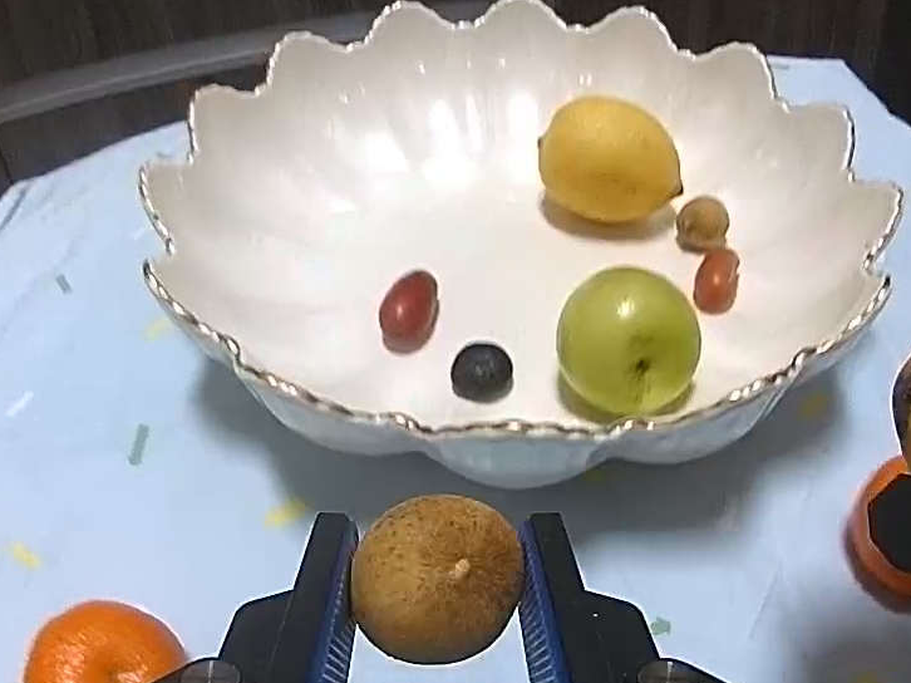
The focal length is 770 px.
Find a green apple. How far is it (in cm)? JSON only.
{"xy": [630, 339], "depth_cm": 23.2}
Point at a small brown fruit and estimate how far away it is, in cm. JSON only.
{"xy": [699, 226], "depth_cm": 30.9}
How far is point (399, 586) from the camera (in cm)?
10.1
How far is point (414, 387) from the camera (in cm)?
27.0
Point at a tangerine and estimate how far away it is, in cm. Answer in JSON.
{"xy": [101, 650], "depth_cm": 16.9}
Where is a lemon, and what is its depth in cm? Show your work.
Location: (609, 163)
Edge pixels: (538, 164), (676, 154)
Span in the image = √((676 - 538)² + (164 - 154)²) = 138 px
Real span ≈ 5.8 cm
Depth = focal length · real span / span in the image = 770 · 5.8 / 138 = 32.4 cm
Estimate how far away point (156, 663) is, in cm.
17.3
